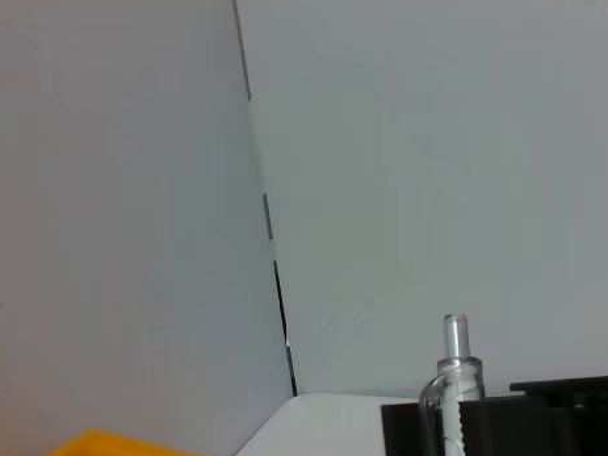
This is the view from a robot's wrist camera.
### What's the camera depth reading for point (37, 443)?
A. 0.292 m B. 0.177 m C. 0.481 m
C. 0.481 m

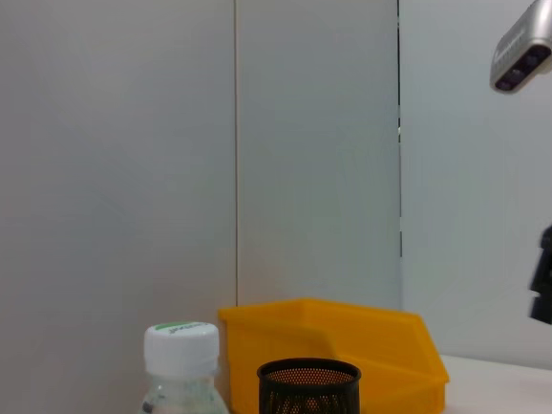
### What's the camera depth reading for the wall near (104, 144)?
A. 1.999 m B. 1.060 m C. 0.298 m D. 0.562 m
D. 0.562 m

